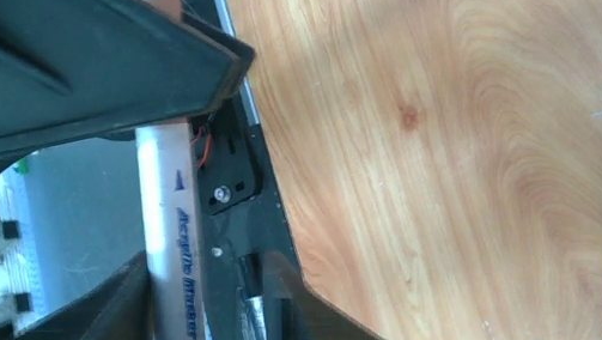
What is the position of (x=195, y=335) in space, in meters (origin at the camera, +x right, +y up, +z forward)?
(-0.025, -0.039, 0.117)

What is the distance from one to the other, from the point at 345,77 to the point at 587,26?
0.454 ft

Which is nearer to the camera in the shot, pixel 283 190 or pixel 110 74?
pixel 110 74

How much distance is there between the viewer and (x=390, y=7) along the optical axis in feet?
1.097

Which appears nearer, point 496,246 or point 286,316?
point 286,316

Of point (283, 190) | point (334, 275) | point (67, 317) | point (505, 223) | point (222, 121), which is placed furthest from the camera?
point (222, 121)

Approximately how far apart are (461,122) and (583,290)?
10.5 centimetres

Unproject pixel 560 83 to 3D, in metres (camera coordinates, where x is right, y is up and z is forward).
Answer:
(0.126, 0.042, 0.274)

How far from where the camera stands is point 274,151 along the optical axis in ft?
1.298

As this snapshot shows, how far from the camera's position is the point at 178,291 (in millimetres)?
117

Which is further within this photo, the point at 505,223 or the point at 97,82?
the point at 505,223

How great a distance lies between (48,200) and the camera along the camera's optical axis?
0.652 m

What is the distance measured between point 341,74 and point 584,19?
0.140 metres

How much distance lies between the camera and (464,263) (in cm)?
30.3

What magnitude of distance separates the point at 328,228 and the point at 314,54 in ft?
0.402

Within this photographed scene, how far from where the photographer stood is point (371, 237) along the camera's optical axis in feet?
1.119

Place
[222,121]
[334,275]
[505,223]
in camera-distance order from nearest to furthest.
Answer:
[505,223] < [334,275] < [222,121]

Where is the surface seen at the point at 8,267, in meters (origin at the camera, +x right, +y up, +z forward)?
(-0.454, -0.151, 0.741)

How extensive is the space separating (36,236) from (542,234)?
63.5cm

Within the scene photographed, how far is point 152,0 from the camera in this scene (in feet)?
0.351

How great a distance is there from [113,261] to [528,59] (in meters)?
0.442

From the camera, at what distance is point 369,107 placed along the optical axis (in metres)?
0.344

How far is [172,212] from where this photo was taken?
0.388 feet
